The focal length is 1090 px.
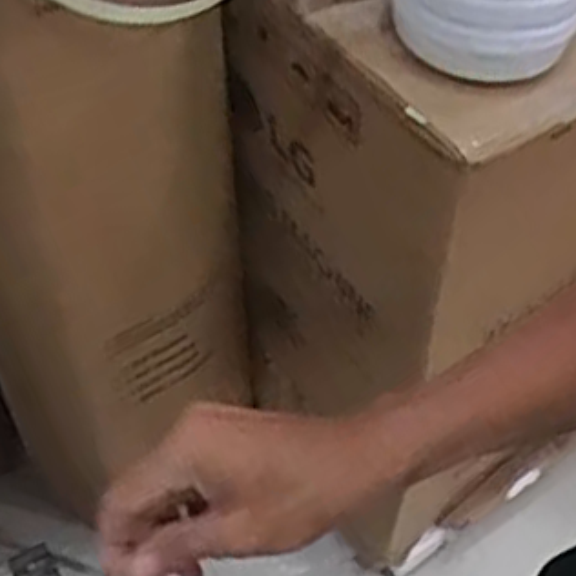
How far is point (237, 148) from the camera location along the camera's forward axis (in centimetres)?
120.1

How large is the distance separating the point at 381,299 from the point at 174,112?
29.6 cm

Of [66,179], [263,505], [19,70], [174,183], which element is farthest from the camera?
[174,183]

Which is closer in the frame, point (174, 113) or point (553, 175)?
point (553, 175)

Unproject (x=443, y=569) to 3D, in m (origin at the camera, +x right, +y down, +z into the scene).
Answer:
(0.231, 0.418, 1.611)

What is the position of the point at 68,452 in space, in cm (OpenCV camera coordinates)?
(-27.1, 20.4, 136.9)

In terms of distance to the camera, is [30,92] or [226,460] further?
[30,92]

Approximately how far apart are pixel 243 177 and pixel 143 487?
2.379 feet

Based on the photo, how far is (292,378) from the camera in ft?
4.85

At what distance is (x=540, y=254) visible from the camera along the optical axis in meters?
1.12

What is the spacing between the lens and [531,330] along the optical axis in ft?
1.85

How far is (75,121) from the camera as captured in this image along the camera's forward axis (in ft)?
3.42

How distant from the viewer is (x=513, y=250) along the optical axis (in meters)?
1.07

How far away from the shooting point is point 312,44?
107.6cm

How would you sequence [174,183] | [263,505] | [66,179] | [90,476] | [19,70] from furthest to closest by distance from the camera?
1. [90,476]
2. [174,183]
3. [66,179]
4. [19,70]
5. [263,505]

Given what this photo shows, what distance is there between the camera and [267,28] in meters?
1.08

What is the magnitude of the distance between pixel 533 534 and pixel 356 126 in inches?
32.77

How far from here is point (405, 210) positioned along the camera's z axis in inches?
42.73

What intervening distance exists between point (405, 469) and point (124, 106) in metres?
0.62

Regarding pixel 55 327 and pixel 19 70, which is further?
pixel 55 327

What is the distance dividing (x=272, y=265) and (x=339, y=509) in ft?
2.65

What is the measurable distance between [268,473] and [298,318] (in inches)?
32.77

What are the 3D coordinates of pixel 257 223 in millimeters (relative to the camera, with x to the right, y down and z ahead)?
(-35, -77, 1297)
